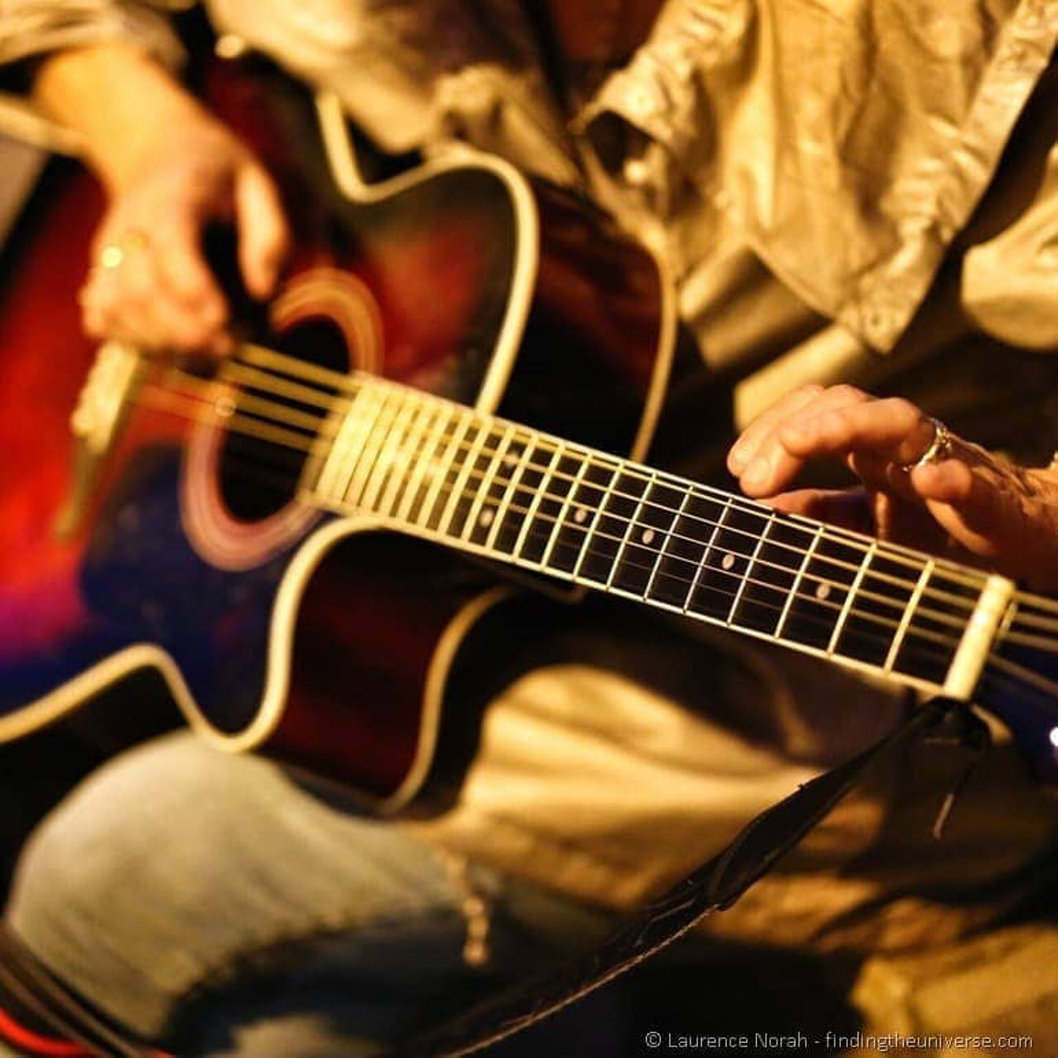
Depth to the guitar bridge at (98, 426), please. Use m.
1.439 m
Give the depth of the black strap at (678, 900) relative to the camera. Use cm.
99.2 cm
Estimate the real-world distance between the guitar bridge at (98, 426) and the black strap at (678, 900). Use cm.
64.5 cm
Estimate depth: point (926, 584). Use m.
0.936 m
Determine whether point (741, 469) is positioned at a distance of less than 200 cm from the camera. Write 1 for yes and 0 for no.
1
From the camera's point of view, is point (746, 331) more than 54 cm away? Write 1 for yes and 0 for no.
1
